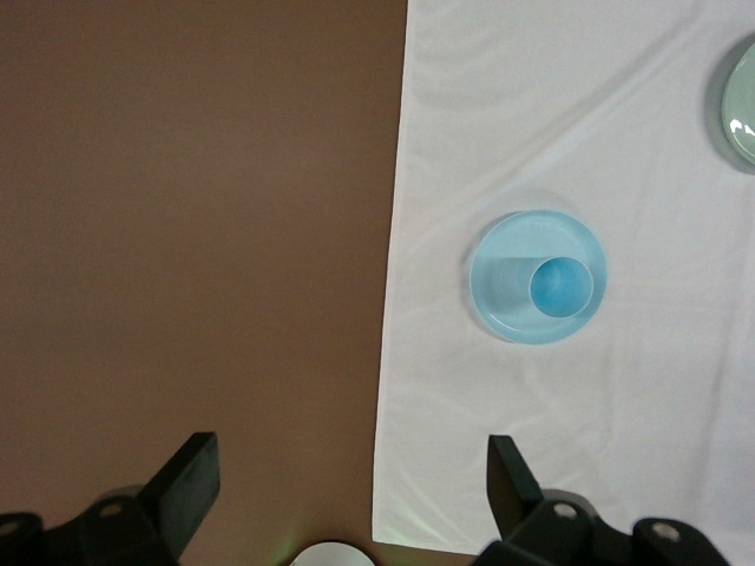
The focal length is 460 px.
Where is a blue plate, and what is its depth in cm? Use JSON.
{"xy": [533, 232], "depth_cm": 62.1}
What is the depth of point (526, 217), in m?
0.62
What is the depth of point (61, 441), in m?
0.69
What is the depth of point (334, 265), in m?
0.64
